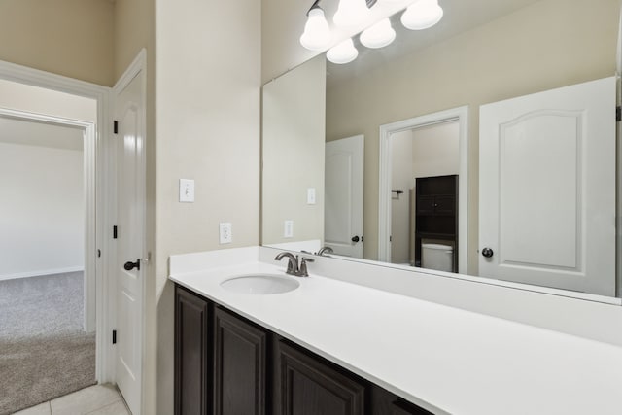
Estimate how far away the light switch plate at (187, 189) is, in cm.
153.5
